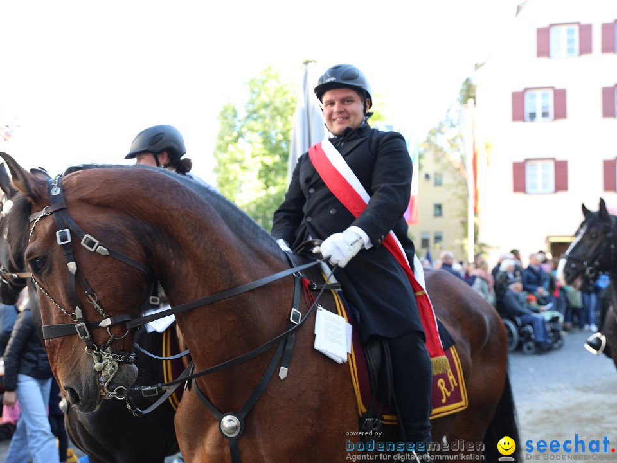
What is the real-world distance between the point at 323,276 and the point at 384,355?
1.66 feet

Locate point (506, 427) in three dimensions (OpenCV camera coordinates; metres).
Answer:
(1.61, 1.59, 5.07)

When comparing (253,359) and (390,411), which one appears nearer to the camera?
(253,359)

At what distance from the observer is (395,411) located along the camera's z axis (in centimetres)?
324

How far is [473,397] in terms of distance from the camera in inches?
182

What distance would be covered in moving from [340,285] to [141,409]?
1.63 metres

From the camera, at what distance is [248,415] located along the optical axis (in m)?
2.69

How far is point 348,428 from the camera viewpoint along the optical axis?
292 centimetres

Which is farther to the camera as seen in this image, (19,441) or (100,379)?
(19,441)

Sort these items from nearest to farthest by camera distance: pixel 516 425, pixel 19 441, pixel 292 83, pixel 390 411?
1. pixel 390 411
2. pixel 516 425
3. pixel 19 441
4. pixel 292 83

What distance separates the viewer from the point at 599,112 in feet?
91.5

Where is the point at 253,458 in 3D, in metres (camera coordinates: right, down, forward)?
(-0.23, 0.96, 2.65)

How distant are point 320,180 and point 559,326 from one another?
13874 mm

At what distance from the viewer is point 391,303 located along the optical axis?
322 centimetres

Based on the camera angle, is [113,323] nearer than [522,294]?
Yes

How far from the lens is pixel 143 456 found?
4.02m

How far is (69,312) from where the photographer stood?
232cm

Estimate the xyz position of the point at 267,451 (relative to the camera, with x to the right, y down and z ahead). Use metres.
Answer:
(-0.18, 0.94, 2.66)

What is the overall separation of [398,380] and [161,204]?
1506 millimetres

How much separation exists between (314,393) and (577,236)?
19.0ft

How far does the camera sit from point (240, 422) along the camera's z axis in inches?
105

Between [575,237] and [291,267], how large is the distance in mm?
5665

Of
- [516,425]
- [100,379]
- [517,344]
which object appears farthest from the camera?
[517,344]
